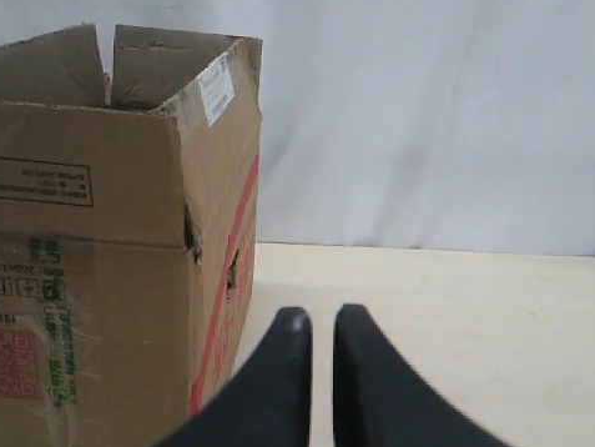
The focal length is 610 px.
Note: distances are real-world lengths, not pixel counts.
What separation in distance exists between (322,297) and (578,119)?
32.3 cm

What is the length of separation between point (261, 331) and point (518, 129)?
340 mm

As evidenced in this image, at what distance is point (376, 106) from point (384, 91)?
0.68 inches

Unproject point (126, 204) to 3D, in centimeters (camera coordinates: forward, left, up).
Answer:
(27.3, 7.6, 0.9)

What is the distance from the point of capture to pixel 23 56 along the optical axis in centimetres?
38.9

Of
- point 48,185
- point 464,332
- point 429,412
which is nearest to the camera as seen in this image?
point 429,412

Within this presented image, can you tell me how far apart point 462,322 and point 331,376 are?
0.15 m

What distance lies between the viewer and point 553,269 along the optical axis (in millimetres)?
667

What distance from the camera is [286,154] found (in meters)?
0.64

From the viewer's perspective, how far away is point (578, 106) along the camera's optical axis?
628 millimetres

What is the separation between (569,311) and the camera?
1.921 ft

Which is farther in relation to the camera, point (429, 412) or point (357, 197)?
point (357, 197)

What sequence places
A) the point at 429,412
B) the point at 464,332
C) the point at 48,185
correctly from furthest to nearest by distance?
the point at 464,332, the point at 48,185, the point at 429,412

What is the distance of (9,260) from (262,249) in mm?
401

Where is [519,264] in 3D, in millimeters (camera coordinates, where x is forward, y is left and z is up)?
(673, -242, -44)

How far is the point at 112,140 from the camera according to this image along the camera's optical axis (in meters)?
0.26

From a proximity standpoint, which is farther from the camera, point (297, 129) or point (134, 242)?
point (297, 129)

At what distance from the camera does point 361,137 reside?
25.12 inches

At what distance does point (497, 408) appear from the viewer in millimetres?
453

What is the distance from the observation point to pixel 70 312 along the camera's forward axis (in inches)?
11.77

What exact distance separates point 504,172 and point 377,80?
0.17 metres

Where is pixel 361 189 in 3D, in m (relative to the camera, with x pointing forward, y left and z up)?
(0.663, -0.069, 0.037)

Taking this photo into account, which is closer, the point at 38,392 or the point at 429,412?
the point at 429,412
